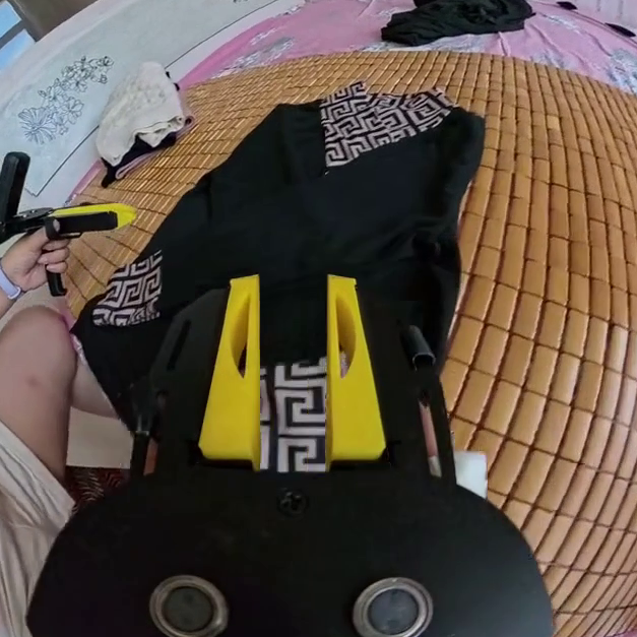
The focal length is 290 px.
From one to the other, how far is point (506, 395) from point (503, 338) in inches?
1.69

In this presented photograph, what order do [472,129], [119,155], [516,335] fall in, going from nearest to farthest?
1. [516,335]
2. [472,129]
3. [119,155]

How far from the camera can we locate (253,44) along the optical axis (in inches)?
29.92

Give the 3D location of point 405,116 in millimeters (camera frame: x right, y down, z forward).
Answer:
(124, -262, 310)

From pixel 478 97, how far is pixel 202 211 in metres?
0.436

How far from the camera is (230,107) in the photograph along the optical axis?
1.655ft

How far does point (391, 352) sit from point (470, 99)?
437 millimetres

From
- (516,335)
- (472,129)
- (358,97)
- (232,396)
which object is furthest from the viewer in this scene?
(358,97)

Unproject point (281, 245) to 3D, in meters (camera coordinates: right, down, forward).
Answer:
(-0.037, -0.073, 0.279)

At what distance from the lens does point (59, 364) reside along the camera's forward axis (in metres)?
0.349

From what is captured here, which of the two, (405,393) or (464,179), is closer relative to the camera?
(405,393)

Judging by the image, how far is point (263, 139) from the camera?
35.9cm

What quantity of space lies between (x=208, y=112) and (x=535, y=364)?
0.762 m

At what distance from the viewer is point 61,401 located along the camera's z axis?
32.8cm

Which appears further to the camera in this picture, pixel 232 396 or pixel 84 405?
pixel 84 405

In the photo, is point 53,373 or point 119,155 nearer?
point 53,373

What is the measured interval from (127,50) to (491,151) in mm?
1156

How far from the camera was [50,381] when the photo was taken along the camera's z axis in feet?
1.052

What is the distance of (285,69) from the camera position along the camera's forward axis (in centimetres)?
52.1

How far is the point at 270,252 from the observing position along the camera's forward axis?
280mm

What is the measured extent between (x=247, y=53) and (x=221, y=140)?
68.8 cm

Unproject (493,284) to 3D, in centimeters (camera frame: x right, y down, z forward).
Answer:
(14.6, -2.4, 21.4)

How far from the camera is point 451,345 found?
208mm
